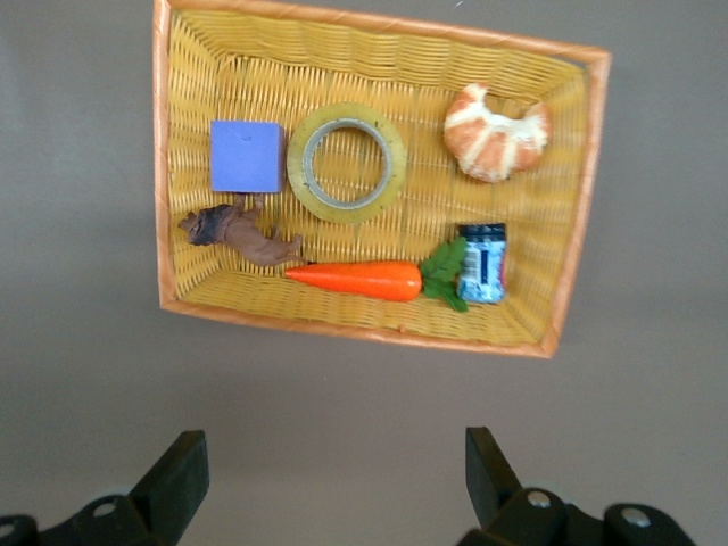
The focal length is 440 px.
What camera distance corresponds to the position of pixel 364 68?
424 mm

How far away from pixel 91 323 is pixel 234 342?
16.4 centimetres

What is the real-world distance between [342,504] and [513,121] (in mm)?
472

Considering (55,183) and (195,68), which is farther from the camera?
(55,183)

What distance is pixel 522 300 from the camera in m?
0.47

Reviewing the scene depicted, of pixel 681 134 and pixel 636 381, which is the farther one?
pixel 636 381

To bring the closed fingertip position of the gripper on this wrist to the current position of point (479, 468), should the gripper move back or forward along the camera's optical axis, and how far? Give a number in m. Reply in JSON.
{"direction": "back", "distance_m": 0.036}

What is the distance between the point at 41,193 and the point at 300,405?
364mm

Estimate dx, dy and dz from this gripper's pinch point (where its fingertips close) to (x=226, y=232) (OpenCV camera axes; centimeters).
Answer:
(-12.1, -10.0, 25.2)

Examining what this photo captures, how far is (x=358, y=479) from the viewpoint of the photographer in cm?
52.6

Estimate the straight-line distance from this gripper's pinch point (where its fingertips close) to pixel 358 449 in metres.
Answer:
0.39

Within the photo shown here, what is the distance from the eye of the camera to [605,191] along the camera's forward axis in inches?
18.18

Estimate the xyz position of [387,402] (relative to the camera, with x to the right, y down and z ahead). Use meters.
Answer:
(0.024, 0.147, 0.509)

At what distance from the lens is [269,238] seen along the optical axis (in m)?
0.47

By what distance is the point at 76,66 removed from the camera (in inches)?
17.36

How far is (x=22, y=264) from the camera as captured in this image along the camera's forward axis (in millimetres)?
482

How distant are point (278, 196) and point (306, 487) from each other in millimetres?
346

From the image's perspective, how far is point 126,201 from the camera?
1.535 ft

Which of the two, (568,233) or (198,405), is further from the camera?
(198,405)

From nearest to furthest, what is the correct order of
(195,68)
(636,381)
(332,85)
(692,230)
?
(195,68) < (332,85) < (692,230) < (636,381)

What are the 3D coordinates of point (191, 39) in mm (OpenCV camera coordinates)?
(-157, -211, 391)

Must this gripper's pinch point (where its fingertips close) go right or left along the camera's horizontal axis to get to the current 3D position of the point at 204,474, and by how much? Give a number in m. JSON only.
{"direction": "left", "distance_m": 0.044}

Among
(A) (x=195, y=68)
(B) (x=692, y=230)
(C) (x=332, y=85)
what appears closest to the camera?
(A) (x=195, y=68)

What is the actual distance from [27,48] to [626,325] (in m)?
0.69

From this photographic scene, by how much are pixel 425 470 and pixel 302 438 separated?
15.3 centimetres

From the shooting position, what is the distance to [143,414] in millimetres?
512

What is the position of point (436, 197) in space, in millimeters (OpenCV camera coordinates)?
(73, -82, 464)
